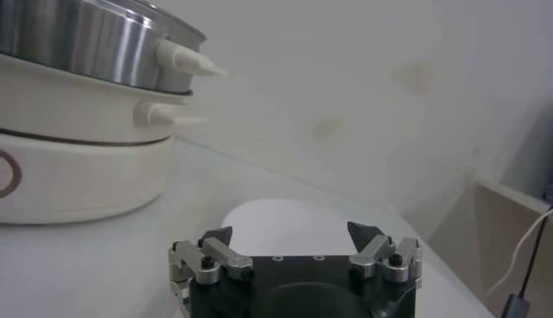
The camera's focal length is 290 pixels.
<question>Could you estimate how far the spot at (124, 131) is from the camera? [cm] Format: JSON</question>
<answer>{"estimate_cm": 27.5}</answer>
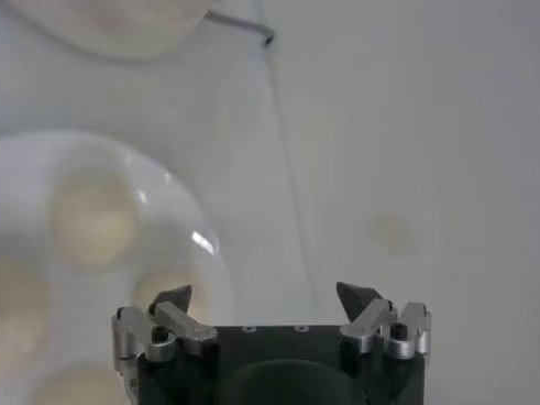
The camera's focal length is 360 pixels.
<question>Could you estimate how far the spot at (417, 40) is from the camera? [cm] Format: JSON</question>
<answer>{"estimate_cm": 50.8}</answer>
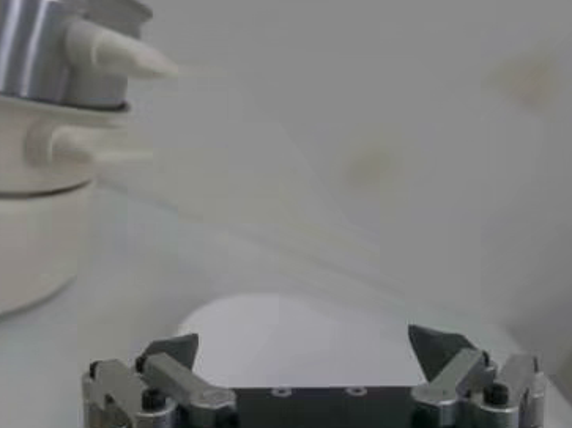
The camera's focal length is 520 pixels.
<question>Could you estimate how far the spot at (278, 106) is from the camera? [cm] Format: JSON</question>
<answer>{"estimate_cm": 67.3}</answer>
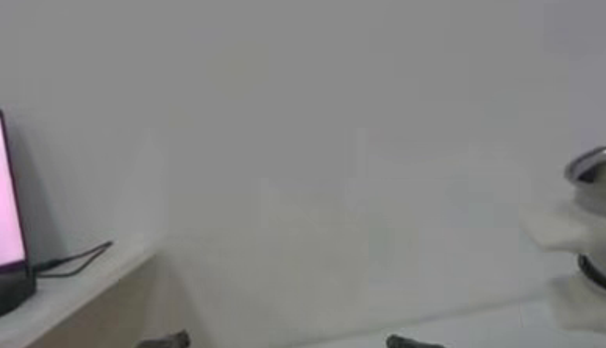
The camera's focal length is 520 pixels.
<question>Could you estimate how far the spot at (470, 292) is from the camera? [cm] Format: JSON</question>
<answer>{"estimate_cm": 70.5}</answer>
